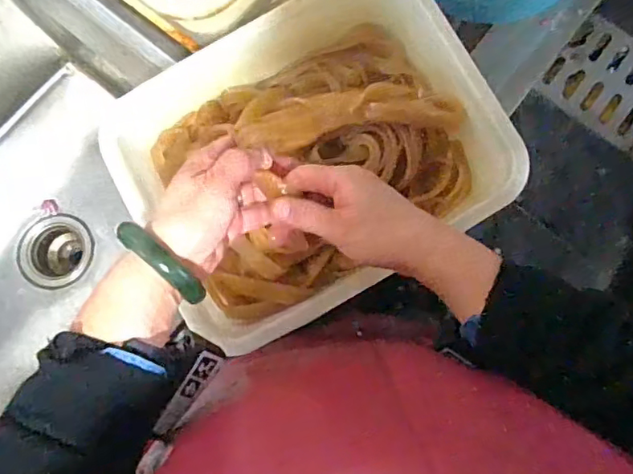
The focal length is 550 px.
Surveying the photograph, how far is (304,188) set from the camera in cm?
41.6

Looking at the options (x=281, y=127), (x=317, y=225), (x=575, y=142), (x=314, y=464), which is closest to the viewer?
(x=314, y=464)

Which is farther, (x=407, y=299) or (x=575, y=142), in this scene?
(x=575, y=142)

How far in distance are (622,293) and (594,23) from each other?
78.3 centimetres

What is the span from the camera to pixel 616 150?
1.43 meters

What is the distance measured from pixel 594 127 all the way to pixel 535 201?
0.836 ft

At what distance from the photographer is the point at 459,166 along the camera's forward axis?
1.805ft

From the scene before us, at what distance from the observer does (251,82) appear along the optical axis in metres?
0.57

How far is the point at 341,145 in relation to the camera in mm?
546

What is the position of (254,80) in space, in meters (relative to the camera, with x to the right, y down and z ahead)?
(-0.065, -0.166, 0.566)

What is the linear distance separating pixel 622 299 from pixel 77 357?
3.222ft

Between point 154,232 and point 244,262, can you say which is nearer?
point 154,232

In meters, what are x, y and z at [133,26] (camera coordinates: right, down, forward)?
(-0.216, -0.251, 0.636)

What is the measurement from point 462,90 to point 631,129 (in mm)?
1168

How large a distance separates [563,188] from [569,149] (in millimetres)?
108

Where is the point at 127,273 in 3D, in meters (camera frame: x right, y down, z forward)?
(-0.121, 0.023, 0.360)

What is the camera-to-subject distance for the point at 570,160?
1.45m

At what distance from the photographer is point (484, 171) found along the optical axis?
0.52 meters

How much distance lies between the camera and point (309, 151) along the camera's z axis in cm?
53.6

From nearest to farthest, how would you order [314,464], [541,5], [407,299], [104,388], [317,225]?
[314,464], [104,388], [317,225], [407,299], [541,5]

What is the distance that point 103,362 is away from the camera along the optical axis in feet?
1.10

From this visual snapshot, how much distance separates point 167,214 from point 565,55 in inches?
54.34

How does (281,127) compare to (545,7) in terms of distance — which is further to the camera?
(545,7)
